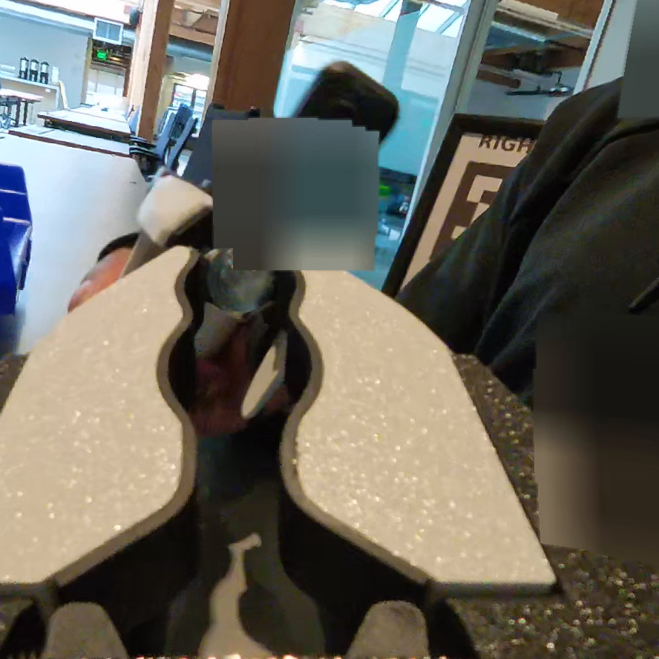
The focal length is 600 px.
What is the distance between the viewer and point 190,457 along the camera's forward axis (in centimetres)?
7.7

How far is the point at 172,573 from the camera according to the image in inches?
2.81

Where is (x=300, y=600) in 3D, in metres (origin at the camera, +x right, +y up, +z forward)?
(-0.015, -0.110, 0.248)

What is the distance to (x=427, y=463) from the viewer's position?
0.268 feet

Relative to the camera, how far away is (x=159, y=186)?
0.189 meters

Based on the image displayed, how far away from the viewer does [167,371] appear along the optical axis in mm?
91

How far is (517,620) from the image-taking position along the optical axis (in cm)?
6.6

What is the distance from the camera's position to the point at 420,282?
0.491 metres

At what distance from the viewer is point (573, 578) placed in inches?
2.80

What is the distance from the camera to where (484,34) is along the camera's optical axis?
10.728 ft
